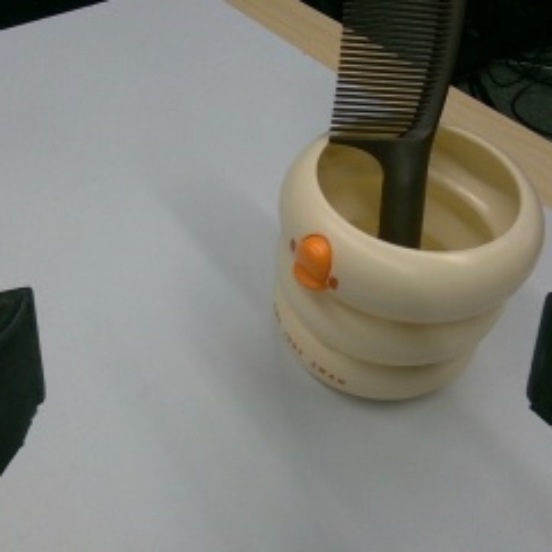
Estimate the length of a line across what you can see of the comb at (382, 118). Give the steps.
Physical size ≈ 4.1 cm
Endpoints: (332, 113), (435, 124)
Size in the image = sqrt((435 - 332)^2 + (124 - 113)^2) = 104 px
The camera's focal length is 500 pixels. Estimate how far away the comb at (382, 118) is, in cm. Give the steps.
Depth = focal length * physical size / size in the image = 500 * 4.1 / 104 = 19.7 cm
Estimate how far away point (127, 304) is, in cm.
27.8
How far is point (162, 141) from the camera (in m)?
0.370
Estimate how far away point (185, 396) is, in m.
0.243
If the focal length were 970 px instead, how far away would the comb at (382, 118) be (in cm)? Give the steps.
Depth = focal length * physical size / size in the image = 970 * 4.1 / 104 = 38.2 cm
